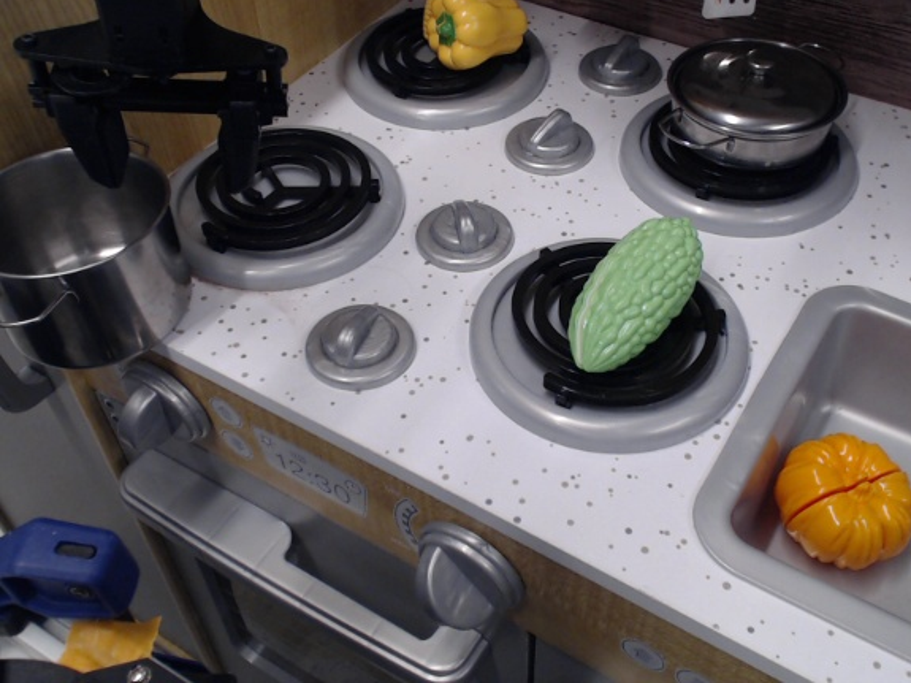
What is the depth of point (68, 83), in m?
0.382
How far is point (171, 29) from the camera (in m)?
0.360
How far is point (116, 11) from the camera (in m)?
0.353
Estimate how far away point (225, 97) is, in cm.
39.3
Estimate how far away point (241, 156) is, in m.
0.406
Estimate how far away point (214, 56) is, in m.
0.381
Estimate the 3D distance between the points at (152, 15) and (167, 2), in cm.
0.8
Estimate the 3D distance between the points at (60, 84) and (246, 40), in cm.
7.4
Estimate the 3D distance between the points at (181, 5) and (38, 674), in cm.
23.7
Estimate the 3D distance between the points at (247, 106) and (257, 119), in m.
0.010
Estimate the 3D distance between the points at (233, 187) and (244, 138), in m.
0.031
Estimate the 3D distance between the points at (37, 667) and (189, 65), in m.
0.224
